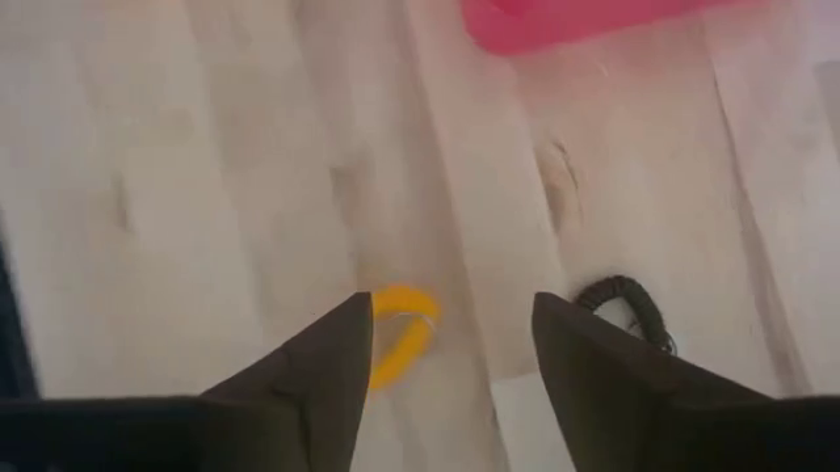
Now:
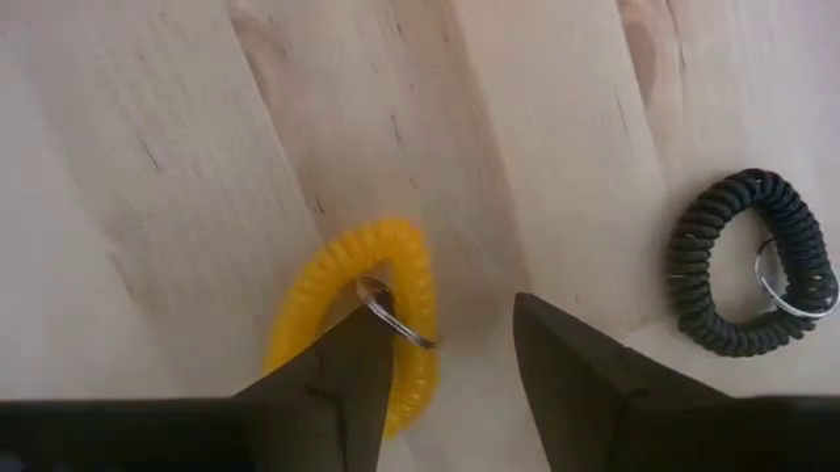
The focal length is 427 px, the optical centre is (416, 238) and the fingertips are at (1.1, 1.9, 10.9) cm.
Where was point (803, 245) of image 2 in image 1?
[654, 325]
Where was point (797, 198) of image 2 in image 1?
[646, 295]
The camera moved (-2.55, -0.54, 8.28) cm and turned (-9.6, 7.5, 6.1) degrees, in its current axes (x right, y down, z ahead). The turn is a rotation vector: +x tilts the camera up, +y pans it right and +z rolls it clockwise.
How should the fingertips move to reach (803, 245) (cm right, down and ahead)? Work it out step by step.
In image 1: (654, 325)
Lens distortion: small
Corrected for the turn = (654, 325) rotated by (9.6, -7.5, -6.1) degrees = (586, 228)
Parallax in x = 586 - 803 = -217 px
Pixels from centre = 586 - 416 = 170 px
Depth = (focal length · move right - pixels from centre · move ahead) / parallax = (427 · (-2.55) - 170 · 8.28) / (-217) = (-1088.85 - 1407.6) / (-217) = -2496.45 / (-217) = 11.5 cm
Right of the camera ≈ 10.6 cm
Down from the camera ≈ 0.2 cm
Offset = (right, down, depth) - fingertips = (10.6, 0.2, 11.5) - (1.1, 1.9, 10.9) = (9.5, -1.7, 0.6) cm
Between the fingers? no
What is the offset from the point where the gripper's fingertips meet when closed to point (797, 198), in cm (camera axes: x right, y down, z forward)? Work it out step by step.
In image 1: (646, 295)
Lens distortion: small
Corrected for the turn = (646, 295) rotated by (9.6, -7.5, -6.1) degrees = (578, 202)
Parallax in x = 578 - 797 = -219 px
Pixels from centre = 578 - 416 = 162 px
Depth = (focal length · move right - pixels from centre · move ahead) / parallax = (427 · (-2.55) - 162 · 8.28) / (-219) = (-1088.85 - 1341.36) / (-219) = -2430.21 / (-219) = 11.1 cm
Right of the camera ≈ 10.1 cm
Down from the camera ≈ -1.1 cm
Offset = (right, down, depth) - fingertips = (10.1, -1.1, 11.1) - (1.1, 1.9, 10.9) = (9.0, -3.0, 0.2) cm
Between the fingers? no
